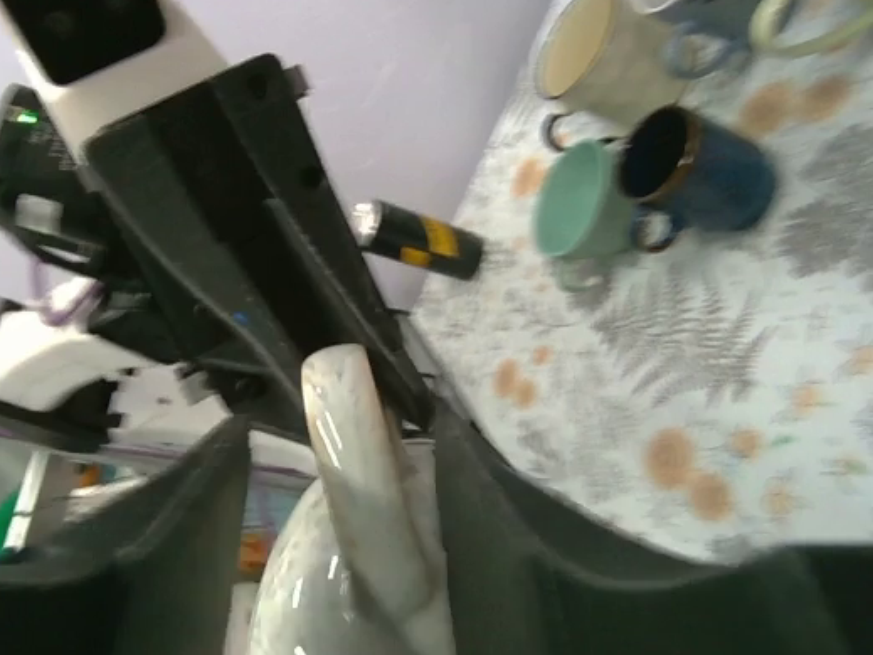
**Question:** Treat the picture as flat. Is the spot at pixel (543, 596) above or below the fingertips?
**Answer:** below

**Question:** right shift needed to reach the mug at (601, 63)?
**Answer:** yes

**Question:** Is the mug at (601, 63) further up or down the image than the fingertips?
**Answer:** up

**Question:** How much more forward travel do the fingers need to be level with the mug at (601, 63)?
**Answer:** 379 mm

